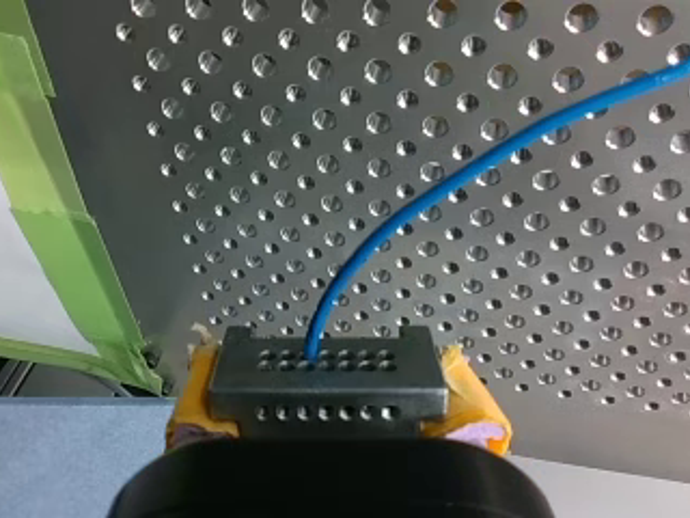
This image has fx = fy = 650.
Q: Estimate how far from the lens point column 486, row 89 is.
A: 8.7 inches
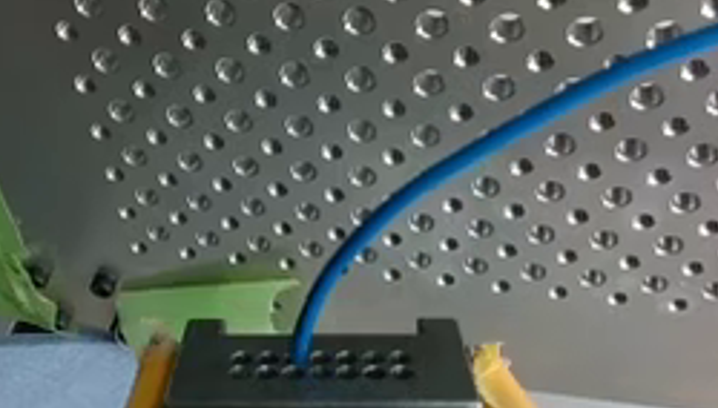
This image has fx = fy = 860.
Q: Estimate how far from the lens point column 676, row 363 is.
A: 13.4 inches
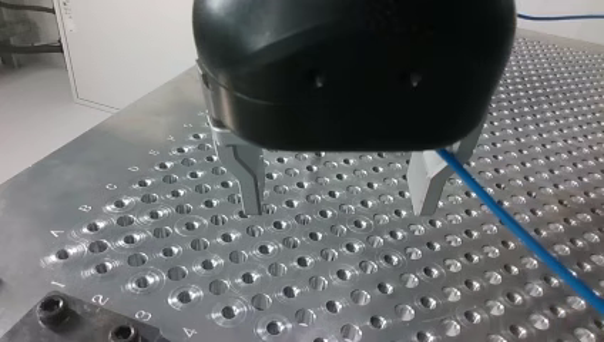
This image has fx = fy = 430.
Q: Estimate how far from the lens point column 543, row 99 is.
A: 16.9 inches
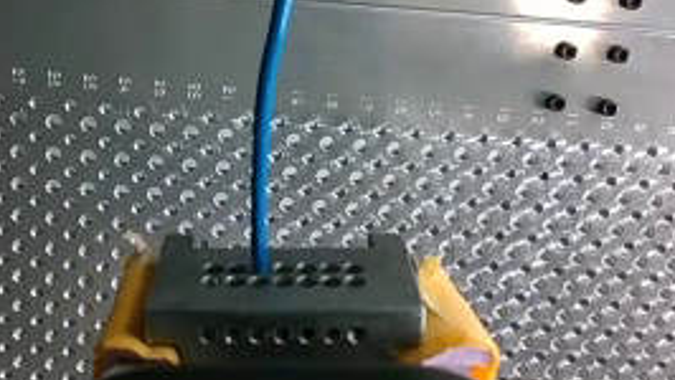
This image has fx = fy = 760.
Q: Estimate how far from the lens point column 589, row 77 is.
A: 17.7 inches
